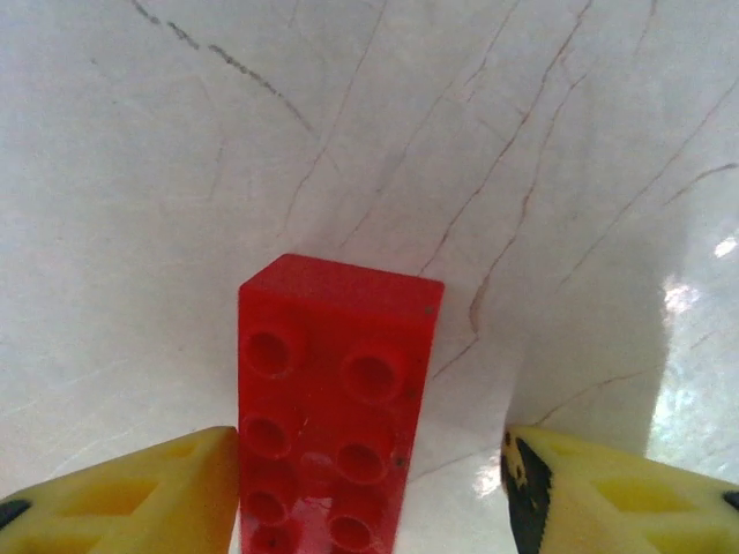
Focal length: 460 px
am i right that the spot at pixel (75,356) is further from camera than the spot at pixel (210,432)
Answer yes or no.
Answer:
yes
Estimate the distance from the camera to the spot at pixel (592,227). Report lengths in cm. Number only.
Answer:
7.3
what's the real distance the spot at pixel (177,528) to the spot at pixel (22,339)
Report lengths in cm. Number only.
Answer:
8.3
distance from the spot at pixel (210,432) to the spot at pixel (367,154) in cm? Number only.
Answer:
5.9
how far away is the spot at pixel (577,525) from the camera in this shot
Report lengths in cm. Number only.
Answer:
6.3
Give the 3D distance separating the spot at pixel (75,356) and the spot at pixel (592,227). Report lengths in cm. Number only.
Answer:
12.1
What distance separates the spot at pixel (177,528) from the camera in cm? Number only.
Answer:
6.5
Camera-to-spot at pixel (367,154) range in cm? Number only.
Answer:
7.8
